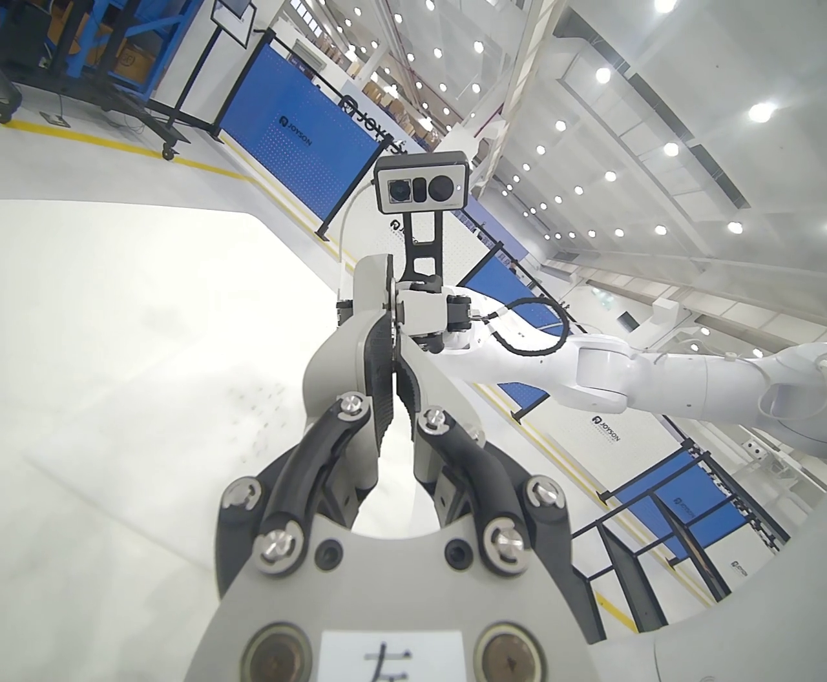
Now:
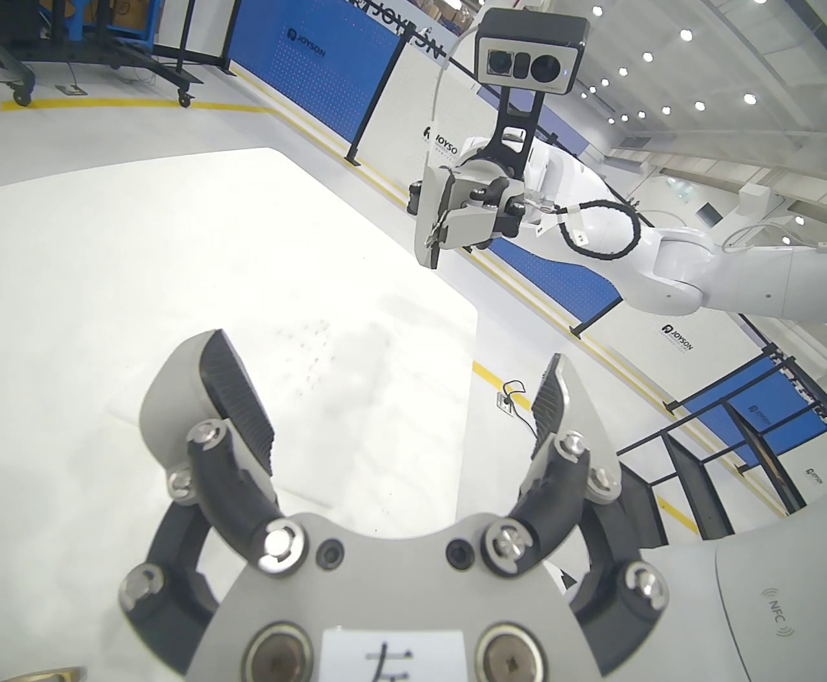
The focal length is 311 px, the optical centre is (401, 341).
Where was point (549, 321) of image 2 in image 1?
[492, 405]
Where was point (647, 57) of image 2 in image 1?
[578, 190]
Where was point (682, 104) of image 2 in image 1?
[605, 230]
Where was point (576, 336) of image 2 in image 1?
[517, 421]
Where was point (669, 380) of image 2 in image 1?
[600, 470]
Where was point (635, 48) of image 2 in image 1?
[568, 182]
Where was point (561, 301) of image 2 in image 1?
[503, 387]
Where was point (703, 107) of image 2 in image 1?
[622, 234]
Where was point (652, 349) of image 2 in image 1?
[585, 439]
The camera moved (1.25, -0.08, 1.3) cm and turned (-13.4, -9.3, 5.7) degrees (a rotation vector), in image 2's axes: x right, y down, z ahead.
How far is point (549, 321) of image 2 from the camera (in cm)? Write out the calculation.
In image 1: (492, 405)
Lens distortion: small
With the camera's turn undone = (492, 405) rotated by (13.4, 9.3, -5.7) degrees = (551, 321)
Parallax in x = 551 - 549 = 2 px, too small to triangulate
Depth by eye: about 310.5 cm
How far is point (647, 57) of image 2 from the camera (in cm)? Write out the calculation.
In image 1: (578, 190)
Lens distortion: too large to triangulate
Depth by eye: about 386.4 cm
